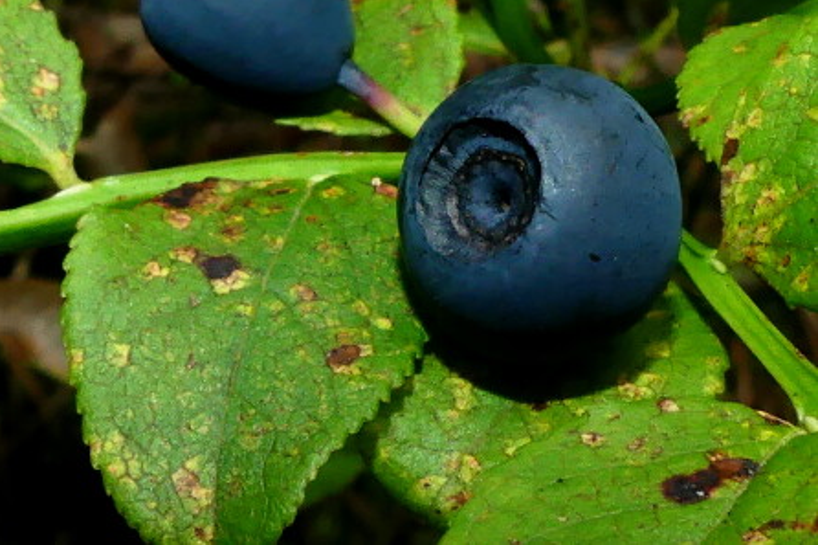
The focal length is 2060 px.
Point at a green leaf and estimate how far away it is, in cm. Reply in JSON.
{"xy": [505, 426], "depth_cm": 5.9}
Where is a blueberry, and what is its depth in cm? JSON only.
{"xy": [538, 211], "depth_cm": 5.3}
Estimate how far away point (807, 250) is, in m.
0.060
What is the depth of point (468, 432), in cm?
5.9
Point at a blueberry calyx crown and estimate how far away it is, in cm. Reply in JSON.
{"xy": [479, 188], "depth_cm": 5.6}
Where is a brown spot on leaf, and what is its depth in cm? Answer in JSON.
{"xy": [707, 479], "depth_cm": 5.5}
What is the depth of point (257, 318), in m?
0.059
